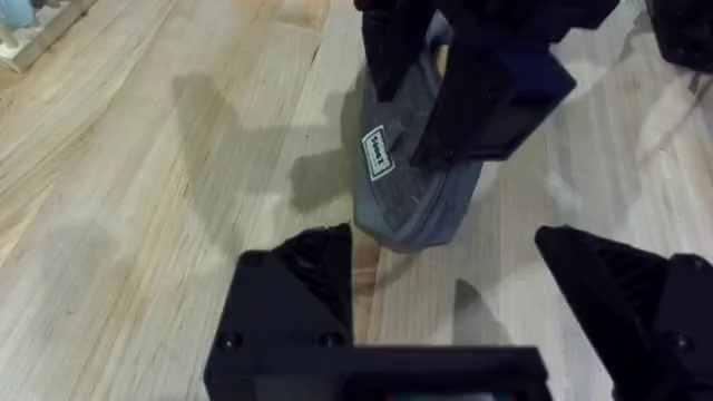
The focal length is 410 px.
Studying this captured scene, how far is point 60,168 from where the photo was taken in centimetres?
28.1

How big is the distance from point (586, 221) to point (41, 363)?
1.286 feet

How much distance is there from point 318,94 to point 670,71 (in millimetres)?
407

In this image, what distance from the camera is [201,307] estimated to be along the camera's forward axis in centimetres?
25.4

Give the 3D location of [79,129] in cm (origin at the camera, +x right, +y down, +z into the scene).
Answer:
(-20.0, -5.5, 29.7)

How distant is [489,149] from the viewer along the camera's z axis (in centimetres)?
17.9

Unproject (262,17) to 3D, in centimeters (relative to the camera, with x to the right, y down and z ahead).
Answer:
(-8.6, -17.8, 38.6)

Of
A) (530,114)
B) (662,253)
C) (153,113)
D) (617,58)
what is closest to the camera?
(530,114)

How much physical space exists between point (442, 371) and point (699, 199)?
416 millimetres

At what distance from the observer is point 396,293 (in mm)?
280

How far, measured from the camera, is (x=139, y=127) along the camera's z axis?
307mm

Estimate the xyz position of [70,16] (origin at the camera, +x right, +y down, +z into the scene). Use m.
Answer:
(-0.235, -0.157, 0.338)

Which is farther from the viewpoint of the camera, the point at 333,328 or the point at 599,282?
the point at 599,282

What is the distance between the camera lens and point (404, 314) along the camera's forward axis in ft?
0.900

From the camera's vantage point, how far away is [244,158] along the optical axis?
12.20 inches

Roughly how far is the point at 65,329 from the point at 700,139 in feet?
1.858

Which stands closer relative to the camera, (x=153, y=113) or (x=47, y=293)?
(x=47, y=293)

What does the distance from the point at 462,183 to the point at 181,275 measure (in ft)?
0.637

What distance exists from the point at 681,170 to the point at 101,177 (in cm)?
49.9

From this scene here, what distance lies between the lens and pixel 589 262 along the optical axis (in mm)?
140

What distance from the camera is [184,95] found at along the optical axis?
32.8cm

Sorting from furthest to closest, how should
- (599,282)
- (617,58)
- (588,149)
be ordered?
(617,58) → (588,149) → (599,282)

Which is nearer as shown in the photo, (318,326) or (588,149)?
(318,326)
